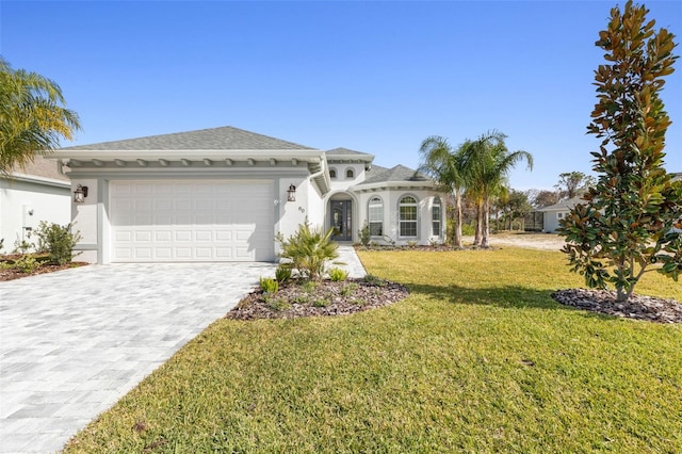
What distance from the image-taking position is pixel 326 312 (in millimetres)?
4723

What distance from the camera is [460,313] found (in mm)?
4648

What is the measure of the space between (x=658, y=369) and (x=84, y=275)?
11.3 m

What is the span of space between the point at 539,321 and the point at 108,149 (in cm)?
1237

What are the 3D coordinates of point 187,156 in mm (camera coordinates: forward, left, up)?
(9219, 4930, 2269)

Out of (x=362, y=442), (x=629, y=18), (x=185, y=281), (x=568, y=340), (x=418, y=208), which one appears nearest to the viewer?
(x=362, y=442)

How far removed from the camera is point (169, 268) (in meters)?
8.97

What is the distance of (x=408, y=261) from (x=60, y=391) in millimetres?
9610

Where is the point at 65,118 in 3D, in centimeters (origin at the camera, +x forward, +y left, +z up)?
(877, 839, 330)

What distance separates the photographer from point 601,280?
5.00m

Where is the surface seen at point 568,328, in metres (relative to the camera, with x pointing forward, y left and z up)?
(4.00, -3.16, -1.41)

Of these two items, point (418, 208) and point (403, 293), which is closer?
point (403, 293)

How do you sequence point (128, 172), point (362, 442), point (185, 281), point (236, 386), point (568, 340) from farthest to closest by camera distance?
point (128, 172), point (185, 281), point (568, 340), point (236, 386), point (362, 442)

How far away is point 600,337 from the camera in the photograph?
3.71 meters

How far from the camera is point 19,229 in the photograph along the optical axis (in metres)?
12.3

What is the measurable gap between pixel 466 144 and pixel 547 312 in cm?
1213

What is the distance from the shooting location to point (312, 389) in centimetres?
256

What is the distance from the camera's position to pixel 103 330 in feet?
13.0

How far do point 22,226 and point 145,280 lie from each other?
10.3 meters

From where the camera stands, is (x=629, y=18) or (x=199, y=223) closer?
(x=629, y=18)

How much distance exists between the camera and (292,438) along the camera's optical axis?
1985 mm

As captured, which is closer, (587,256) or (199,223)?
(587,256)

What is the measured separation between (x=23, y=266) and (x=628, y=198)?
14123 millimetres
